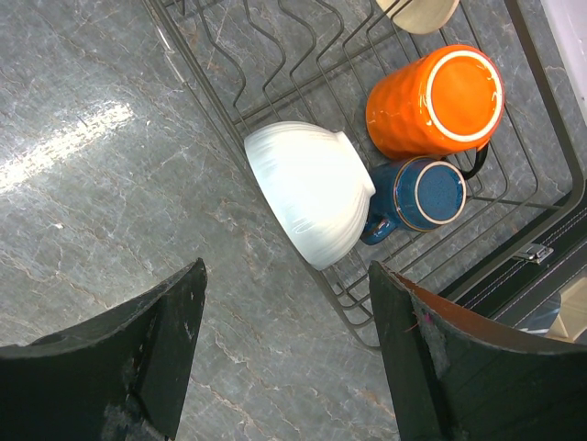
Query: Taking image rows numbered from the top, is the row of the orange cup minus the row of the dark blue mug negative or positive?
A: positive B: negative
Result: B
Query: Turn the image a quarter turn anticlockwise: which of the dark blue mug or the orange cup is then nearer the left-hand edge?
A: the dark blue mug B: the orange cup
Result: B
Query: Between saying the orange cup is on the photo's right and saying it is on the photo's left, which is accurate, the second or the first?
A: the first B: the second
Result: A
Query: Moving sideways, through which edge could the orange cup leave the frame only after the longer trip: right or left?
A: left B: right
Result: A
